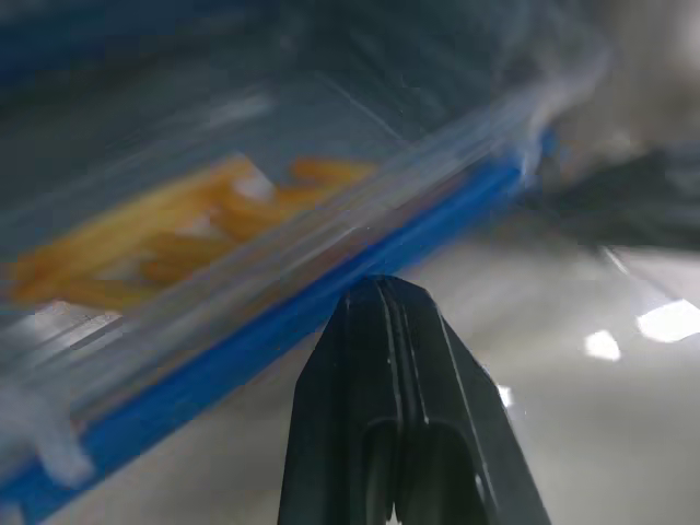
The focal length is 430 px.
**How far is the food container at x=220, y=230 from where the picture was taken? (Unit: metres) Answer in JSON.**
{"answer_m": 0.143}

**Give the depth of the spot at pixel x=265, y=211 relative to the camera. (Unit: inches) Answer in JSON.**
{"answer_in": 5.8}

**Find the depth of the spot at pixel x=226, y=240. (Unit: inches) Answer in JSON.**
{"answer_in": 5.6}

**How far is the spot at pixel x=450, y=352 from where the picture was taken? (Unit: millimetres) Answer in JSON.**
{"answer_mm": 67}

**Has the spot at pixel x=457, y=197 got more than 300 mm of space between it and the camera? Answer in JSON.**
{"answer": false}

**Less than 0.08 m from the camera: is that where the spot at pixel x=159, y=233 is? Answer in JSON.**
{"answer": false}

